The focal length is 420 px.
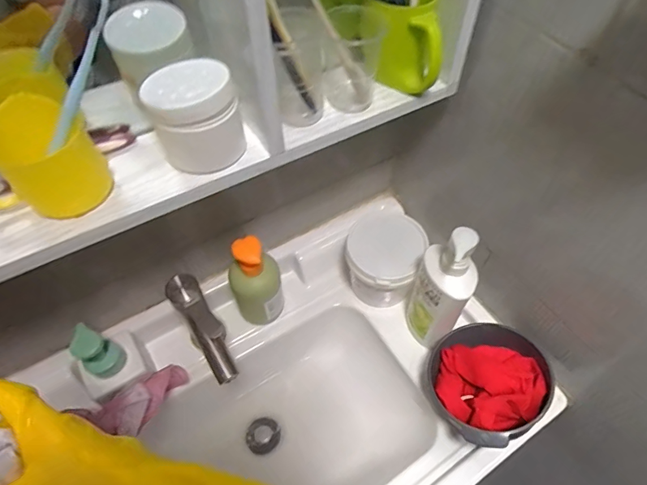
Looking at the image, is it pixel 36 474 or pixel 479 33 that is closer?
pixel 36 474

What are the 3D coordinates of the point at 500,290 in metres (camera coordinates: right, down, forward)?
(0.275, 0.074, 0.635)

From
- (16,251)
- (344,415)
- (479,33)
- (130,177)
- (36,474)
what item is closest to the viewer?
(36,474)

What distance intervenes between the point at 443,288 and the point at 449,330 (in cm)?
12.5

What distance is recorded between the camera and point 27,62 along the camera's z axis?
0.418 meters

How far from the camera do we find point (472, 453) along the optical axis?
0.571 meters

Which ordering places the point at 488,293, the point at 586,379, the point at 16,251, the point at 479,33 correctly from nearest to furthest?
the point at 16,251 → the point at 479,33 → the point at 586,379 → the point at 488,293

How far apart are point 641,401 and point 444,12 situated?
0.515 meters

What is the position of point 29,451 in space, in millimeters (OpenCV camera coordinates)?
(-179, 128, 272)

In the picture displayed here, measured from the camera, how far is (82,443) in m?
0.284

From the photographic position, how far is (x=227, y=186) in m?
0.432

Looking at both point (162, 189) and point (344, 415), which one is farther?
point (344, 415)

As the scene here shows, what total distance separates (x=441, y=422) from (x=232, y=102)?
1.709 feet

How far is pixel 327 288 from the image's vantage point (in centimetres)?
74.9

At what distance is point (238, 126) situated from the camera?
1.347 feet

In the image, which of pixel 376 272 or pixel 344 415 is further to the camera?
pixel 344 415

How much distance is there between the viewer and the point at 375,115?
0.481 metres

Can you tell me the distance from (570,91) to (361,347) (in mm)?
529

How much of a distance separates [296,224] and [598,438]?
559 millimetres

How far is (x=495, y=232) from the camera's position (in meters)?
0.605

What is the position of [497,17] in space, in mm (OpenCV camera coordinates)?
(186, -240, 437)

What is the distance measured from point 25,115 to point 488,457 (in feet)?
2.119

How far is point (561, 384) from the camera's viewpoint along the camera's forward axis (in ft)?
1.968
